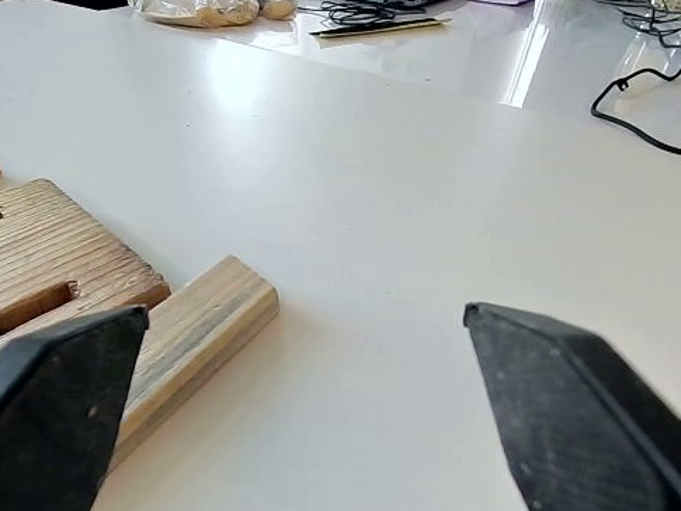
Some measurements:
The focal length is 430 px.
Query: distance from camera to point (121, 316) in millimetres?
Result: The depth at point (121, 316) is 85 millimetres.
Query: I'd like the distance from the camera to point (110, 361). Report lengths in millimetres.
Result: As far as I can tell, point (110, 361) is 80 millimetres from the camera.
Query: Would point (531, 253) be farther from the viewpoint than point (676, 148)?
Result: nope
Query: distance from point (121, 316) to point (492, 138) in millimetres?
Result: Measured in 3D, the distance from point (121, 316) to point (492, 138) is 356 millimetres.
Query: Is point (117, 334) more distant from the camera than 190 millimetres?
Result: nope
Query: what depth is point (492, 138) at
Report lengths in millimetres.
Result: Point (492, 138) appears at a camera distance of 377 millimetres.
